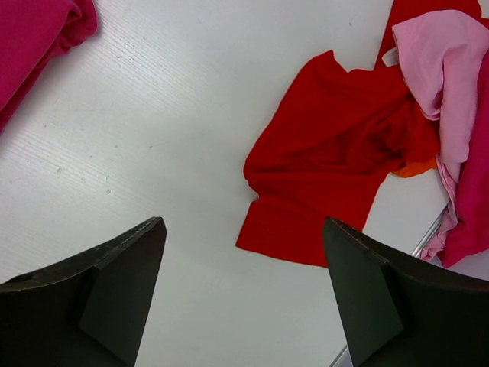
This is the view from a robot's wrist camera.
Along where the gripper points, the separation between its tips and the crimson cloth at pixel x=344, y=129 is 17.8 cm.
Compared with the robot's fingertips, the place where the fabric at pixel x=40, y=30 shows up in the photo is higher.
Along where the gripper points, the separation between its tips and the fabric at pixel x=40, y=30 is 19.9 cm.
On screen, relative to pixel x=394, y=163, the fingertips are lower.
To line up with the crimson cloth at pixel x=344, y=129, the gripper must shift right.
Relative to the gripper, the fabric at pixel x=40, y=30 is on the left.
